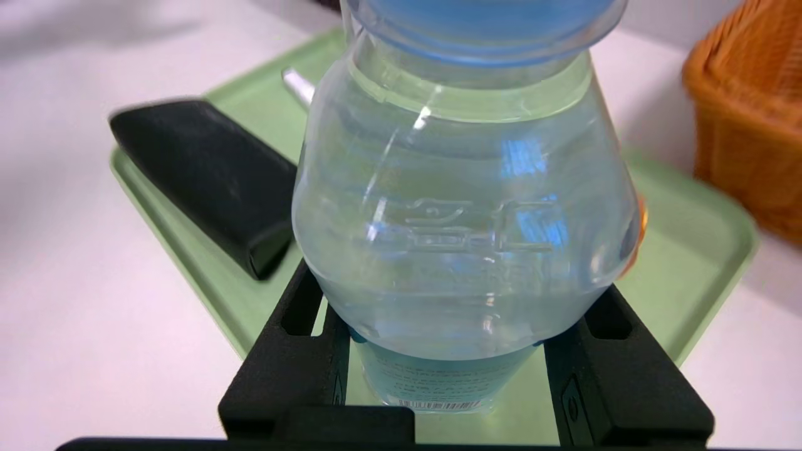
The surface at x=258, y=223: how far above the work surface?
4.1 centimeters
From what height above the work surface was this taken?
21.3 centimeters
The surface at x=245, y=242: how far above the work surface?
4.0 centimeters
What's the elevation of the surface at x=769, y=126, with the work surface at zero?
8.6 centimeters
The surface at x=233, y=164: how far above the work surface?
3.9 centimeters
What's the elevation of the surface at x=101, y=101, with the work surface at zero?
0.0 centimeters
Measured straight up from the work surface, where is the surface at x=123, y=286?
0.0 centimeters
